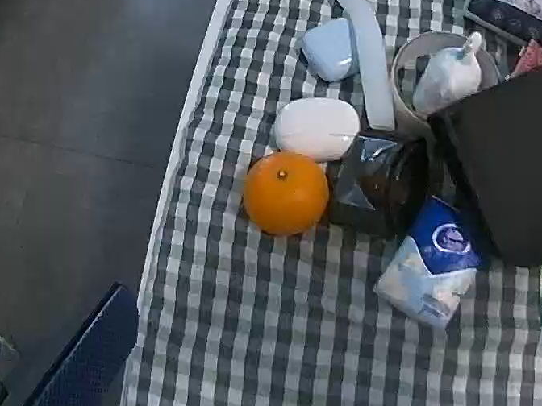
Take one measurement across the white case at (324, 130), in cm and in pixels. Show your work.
Real size: about 5.6 cm
Endpoints: (277, 123), (357, 135)
Size in pixels = sqrt((357 - 277)^2 + (135 - 123)^2) = 81 px
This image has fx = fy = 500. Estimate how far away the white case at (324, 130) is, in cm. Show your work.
Depth = focal length * real size / size in pixels = 500 * 5.6 / 81 = 34.6 cm
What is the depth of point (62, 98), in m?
0.97
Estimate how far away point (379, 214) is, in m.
0.30
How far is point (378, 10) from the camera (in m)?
0.41
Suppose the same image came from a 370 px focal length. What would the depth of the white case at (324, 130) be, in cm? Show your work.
Depth = focal length * real size / size in pixels = 370 * 5.6 / 81 = 25.6 cm
